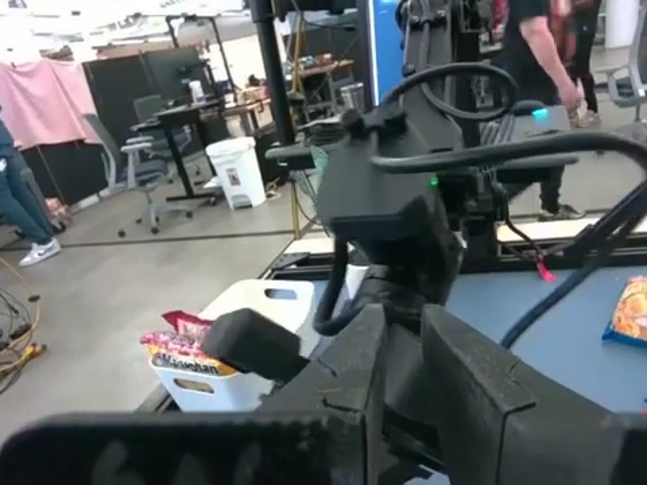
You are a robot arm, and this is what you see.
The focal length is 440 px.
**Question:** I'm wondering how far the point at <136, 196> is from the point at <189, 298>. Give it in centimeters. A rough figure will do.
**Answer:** 324 centimeters

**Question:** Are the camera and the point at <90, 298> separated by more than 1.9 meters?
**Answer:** Yep

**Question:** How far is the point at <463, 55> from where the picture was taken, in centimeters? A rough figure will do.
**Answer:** 43 centimeters

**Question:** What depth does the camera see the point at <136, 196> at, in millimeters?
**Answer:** 5523 millimeters

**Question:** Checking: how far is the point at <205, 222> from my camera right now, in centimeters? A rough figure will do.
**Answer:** 411 centimeters

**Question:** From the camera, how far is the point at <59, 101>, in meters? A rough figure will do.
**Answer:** 4.85 meters

